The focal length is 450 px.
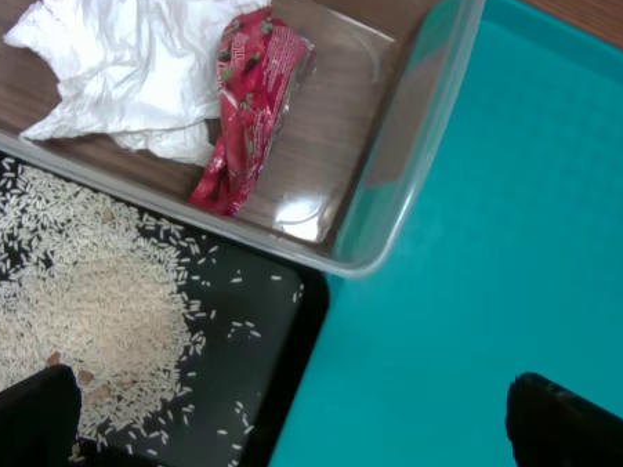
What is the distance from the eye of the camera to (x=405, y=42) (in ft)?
1.042

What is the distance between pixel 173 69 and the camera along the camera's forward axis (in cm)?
26.3

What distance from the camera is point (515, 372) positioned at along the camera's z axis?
0.326 meters

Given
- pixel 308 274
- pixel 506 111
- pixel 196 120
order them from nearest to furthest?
pixel 196 120, pixel 308 274, pixel 506 111

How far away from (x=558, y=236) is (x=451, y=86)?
6.90 inches

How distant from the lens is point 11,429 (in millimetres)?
71

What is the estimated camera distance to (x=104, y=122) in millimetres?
255

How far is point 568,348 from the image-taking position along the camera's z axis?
0.333 metres

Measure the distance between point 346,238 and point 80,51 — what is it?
0.197 m

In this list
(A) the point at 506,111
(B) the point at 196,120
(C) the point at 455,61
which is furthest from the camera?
(A) the point at 506,111

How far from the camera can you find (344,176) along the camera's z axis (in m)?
0.312

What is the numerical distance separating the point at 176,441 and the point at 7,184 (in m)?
0.198

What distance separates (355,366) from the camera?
1.011 feet

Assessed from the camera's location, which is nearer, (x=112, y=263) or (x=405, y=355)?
(x=112, y=263)

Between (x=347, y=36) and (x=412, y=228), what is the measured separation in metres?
0.141

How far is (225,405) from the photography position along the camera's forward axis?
0.970ft

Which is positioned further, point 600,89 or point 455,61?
point 600,89

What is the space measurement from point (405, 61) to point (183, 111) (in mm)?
156

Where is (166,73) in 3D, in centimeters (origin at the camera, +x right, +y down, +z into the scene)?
(-8.6, -9.5, 26.2)

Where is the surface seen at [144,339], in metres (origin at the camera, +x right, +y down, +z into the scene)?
(-0.108, 0.068, 0.287)

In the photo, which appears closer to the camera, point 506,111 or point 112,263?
point 112,263

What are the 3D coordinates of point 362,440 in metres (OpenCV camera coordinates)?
(0.035, 0.142, 0.308)

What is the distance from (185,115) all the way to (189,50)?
1.50 inches
